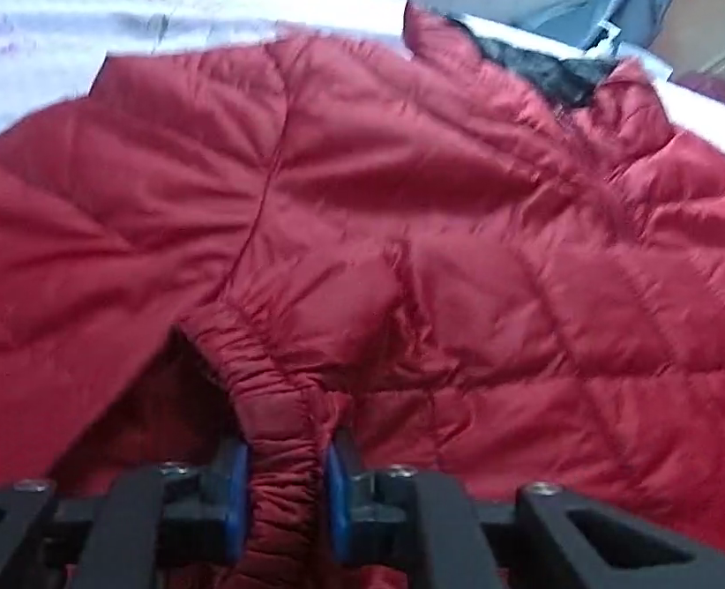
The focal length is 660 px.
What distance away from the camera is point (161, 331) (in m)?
0.169

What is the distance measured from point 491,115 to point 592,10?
1.127 m

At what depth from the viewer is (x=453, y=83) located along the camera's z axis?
0.323 meters

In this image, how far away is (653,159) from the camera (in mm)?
342

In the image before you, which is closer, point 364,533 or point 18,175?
point 364,533

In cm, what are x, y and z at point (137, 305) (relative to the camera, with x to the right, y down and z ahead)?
(-6.3, 0.3, 17.8)

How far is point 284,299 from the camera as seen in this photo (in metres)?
0.174

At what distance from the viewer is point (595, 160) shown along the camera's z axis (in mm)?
328

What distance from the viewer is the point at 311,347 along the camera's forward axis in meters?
0.161

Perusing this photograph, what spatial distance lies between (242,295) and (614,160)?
0.241m

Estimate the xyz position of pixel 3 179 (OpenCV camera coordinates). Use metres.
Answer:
(-0.122, -0.040, 0.199)

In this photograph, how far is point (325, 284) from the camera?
18.1cm

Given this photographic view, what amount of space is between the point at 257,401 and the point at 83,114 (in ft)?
0.520

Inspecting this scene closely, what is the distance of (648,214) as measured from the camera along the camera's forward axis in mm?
308

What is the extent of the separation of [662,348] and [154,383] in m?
0.165

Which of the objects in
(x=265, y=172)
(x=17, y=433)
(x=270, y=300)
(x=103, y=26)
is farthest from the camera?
(x=103, y=26)

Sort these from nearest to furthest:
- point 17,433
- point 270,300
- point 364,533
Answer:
point 364,533 < point 17,433 < point 270,300

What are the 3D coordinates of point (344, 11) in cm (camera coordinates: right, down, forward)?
(-0.8, -18.3, 39.9)

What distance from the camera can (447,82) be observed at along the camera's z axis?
0.320m

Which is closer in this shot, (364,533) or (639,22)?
(364,533)

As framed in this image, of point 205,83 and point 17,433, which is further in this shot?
point 205,83

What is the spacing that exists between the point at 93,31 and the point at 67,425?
0.918 ft
